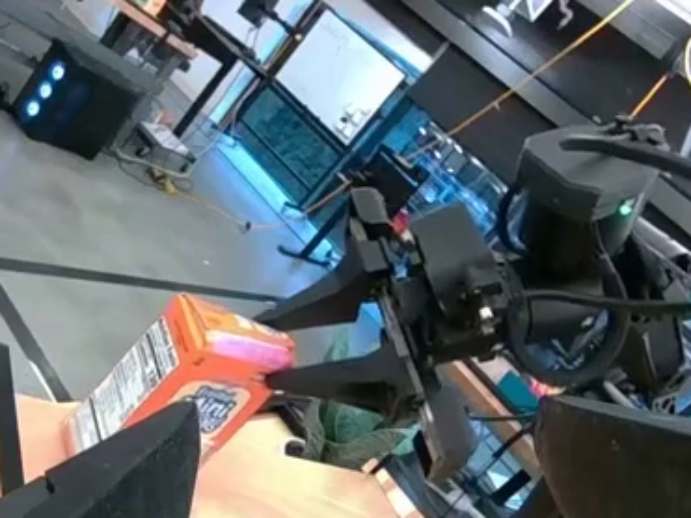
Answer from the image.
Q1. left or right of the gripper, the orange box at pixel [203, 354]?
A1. Left

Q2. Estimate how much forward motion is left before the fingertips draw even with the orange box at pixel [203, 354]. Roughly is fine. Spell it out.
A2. Eighteen centimetres

